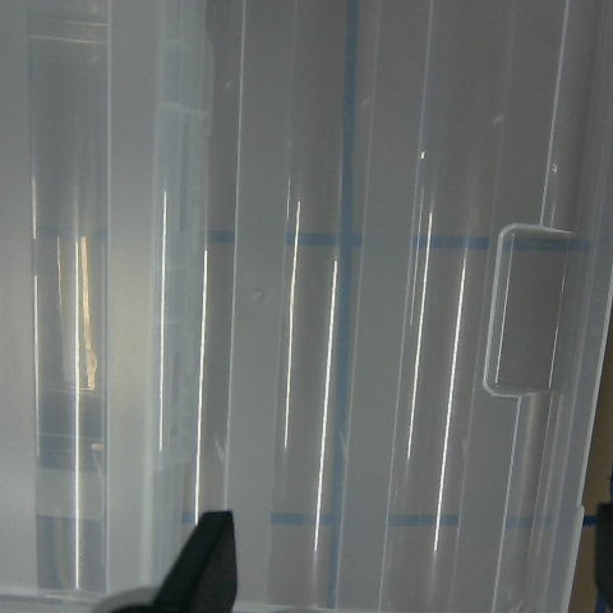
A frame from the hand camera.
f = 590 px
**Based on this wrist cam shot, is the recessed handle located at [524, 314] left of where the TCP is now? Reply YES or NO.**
NO.

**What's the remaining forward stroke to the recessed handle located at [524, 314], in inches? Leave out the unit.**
12.9

